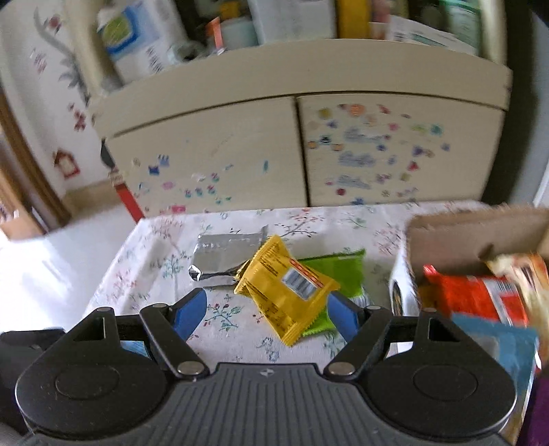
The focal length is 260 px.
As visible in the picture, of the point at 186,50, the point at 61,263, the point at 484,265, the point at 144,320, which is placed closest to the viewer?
the point at 144,320

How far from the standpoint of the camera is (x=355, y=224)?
0.289 meters

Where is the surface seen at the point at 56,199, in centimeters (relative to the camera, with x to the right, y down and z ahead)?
(-107.8, -18.0, 96.3)

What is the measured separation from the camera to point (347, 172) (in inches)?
11.17

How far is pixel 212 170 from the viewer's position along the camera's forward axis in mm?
305

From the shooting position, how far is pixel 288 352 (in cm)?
19.2

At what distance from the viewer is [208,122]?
25.9cm

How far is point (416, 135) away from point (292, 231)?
18.5 centimetres

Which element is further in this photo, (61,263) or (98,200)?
(98,200)

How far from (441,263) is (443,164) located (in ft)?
0.498

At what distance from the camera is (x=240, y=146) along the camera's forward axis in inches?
10.91

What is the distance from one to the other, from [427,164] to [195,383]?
317 mm

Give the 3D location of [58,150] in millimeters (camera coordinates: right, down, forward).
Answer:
(-965, -386, 835)

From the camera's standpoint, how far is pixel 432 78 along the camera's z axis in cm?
18.3

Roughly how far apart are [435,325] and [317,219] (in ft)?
0.795

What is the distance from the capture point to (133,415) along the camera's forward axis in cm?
3.7

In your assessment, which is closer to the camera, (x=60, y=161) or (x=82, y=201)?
(x=60, y=161)

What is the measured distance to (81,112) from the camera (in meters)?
0.709

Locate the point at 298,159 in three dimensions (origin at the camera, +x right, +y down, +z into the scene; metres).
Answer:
(0.035, -0.085, 0.280)

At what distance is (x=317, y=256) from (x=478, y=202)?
25.8 centimetres

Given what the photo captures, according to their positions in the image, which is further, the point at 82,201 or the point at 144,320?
the point at 82,201

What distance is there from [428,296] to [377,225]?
0.430 feet

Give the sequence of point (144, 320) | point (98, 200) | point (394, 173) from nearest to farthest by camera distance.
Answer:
point (144, 320) → point (394, 173) → point (98, 200)
